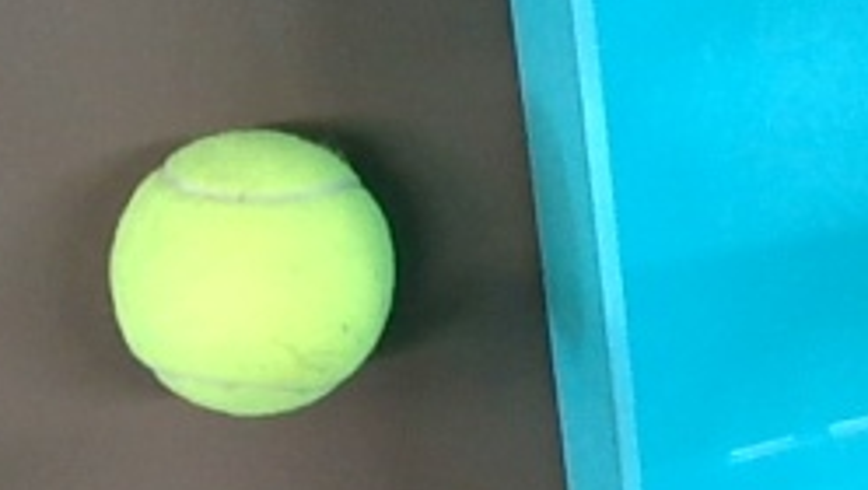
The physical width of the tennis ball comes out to 2.5 inches.
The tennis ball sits 11.6 inches from the camera.
